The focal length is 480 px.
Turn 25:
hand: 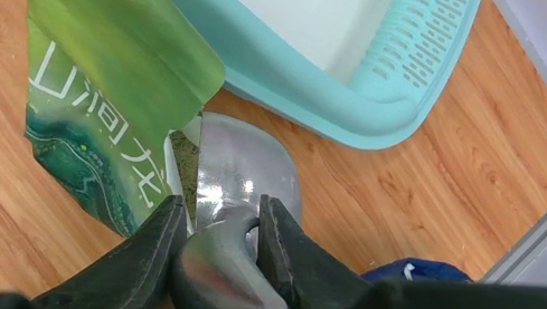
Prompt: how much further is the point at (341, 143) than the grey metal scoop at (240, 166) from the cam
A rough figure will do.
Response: The gap is 12 inches.

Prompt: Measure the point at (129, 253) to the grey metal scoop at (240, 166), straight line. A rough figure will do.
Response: About 3 inches, straight-line.

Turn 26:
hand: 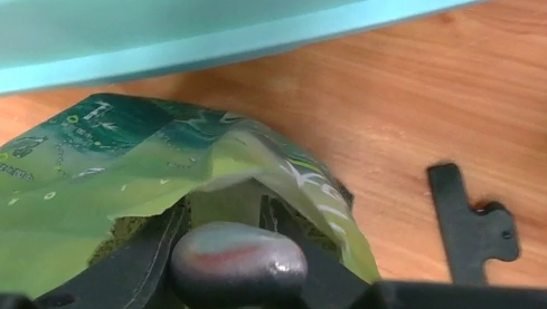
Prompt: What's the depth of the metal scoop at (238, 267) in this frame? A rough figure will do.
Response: Depth: 4 inches.

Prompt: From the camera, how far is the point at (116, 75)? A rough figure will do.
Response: I'd say 10 inches.

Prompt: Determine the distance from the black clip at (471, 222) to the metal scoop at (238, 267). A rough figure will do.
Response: Somewhere around 11 inches.

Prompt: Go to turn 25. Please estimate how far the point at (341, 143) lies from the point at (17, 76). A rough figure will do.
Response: Around 13 inches.

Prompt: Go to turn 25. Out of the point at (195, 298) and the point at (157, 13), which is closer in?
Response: Looks like the point at (195, 298).

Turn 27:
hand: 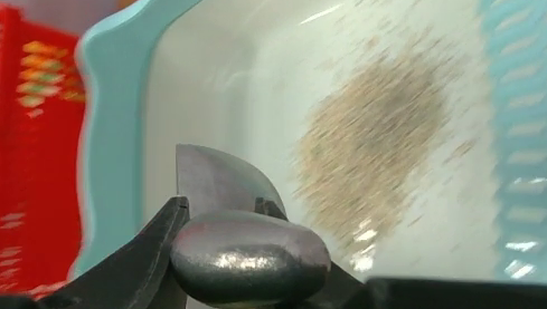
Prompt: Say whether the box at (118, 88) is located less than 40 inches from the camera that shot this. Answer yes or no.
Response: Yes

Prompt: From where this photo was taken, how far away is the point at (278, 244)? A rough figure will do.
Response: 3 inches, roughly.

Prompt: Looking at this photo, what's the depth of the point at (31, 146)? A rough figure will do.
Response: 21 inches or so.

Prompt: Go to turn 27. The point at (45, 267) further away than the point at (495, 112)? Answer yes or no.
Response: Yes

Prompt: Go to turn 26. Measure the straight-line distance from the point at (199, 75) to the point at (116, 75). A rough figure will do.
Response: That's roughly 4 inches.

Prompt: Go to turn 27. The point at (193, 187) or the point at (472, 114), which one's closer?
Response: Closer: the point at (193, 187)

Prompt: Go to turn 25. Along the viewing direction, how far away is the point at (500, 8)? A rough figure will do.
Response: Roughly 27 inches.

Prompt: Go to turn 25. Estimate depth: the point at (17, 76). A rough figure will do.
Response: Its depth is about 18 inches.

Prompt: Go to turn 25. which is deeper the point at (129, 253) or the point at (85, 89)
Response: The point at (85, 89) sits farther back.

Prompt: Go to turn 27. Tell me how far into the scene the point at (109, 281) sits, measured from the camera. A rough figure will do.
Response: It's 3 inches away.

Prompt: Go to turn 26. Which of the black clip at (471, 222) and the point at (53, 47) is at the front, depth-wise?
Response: It looks like the point at (53, 47) is nearer.

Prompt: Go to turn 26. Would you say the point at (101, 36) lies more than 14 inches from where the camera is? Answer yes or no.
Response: No

